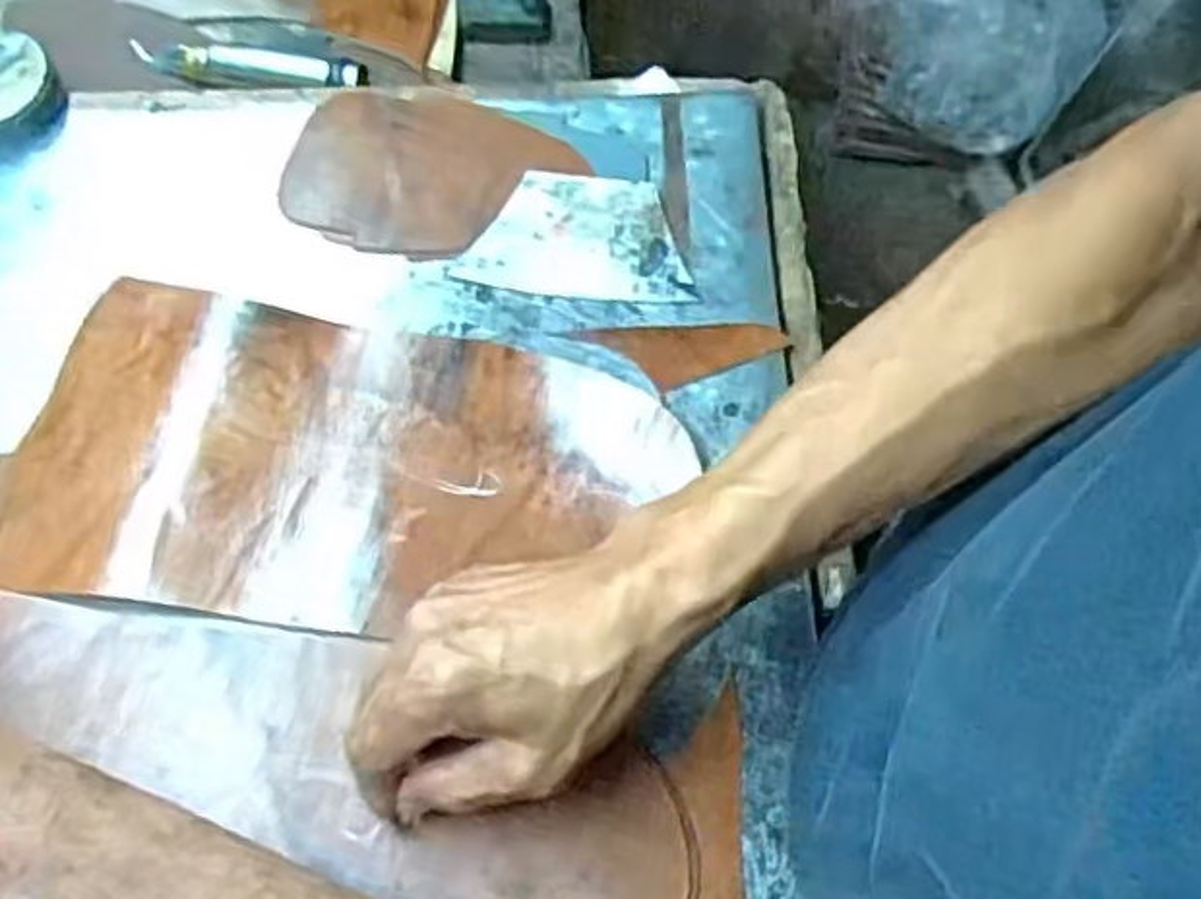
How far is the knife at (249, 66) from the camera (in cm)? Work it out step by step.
Opposite edges: (142, 62), (366, 70)
Physical size across the view: about 13.0 cm
Apparent size = sqrt((366 - 142)^2 + (70 - 62)^2) = 224 px
Focal length: about 1100 px
Distance = focal length * physical size / apparent size = 1100 * 13.0 / 224 = 63.8 cm
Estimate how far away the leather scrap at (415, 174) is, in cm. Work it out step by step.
Opposite edges: (300, 135), (592, 174)
Physical size across the view: about 15.7 cm
Apparent size = sqrt((592 - 300)^2 + (174 - 135)^2) = 295 px
Distance = focal length * physical size / apparent size = 1100 * 15.7 / 295 = 58.5 cm
